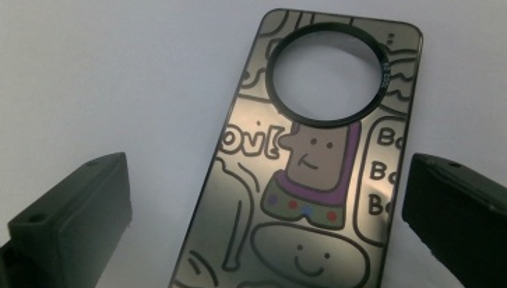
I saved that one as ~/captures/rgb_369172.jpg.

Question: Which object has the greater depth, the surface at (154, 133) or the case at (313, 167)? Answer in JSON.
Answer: {"estimate": "surface at (154, 133)"}

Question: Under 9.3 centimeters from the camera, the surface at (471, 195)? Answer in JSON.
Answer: {"estimate": true}

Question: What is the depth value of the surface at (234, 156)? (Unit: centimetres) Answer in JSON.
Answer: {"estimate_cm": 14.0}

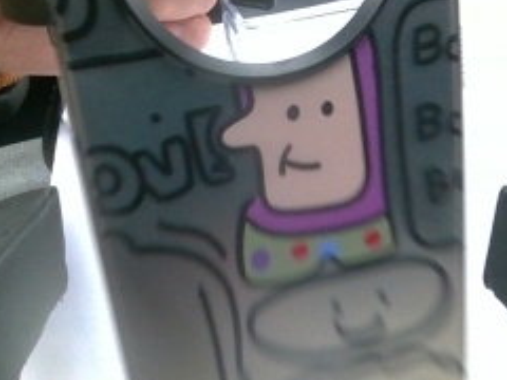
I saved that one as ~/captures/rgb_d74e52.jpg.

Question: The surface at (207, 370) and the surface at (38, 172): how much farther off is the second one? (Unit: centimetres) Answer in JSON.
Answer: {"estimate_cm": 160.5}

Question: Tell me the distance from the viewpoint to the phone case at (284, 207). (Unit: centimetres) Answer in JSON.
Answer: {"estimate_cm": 9.1}

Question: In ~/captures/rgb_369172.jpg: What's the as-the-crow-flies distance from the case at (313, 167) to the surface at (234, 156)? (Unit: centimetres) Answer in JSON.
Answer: {"estimate_cm": 3.6}

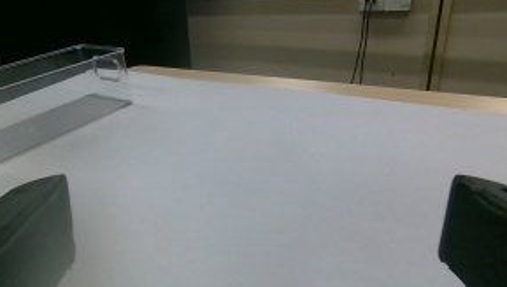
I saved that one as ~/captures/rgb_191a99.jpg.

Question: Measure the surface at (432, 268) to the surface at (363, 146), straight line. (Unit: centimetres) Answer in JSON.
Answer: {"estimate_cm": 15.3}

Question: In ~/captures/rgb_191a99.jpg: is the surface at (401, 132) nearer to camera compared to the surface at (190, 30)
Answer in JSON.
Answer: {"estimate": true}

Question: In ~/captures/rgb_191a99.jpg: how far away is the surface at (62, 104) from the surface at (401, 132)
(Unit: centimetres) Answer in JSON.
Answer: {"estimate_cm": 35.8}

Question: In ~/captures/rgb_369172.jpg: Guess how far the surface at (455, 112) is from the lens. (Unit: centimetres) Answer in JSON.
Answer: {"estimate_cm": 13.8}

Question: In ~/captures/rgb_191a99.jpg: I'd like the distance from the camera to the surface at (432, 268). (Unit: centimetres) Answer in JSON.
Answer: {"estimate_cm": 21.7}

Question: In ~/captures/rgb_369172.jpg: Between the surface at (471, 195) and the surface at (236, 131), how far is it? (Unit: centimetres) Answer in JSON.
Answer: {"estimate_cm": 9.5}

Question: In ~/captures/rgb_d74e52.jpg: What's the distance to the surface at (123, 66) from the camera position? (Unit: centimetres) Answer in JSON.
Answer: {"estimate_cm": 8.0}

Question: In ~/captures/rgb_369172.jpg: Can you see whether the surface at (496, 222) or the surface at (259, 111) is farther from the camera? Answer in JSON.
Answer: {"estimate": "surface at (259, 111)"}

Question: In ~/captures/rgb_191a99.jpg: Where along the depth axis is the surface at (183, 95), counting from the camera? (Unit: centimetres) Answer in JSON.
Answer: {"estimate_cm": 52.1}

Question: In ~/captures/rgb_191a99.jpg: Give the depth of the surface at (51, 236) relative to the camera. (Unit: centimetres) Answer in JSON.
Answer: {"estimate_cm": 7.6}

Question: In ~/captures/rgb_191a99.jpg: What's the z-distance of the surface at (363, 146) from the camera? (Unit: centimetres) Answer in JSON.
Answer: {"estimate_cm": 35.4}

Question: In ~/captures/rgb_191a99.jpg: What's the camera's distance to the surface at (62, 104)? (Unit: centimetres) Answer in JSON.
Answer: {"estimate_cm": 41.5}

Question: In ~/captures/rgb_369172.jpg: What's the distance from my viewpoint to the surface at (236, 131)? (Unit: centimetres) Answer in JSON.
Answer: {"estimate_cm": 14.5}

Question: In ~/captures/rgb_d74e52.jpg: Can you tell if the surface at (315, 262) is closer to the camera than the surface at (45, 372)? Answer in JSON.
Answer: {"estimate": true}

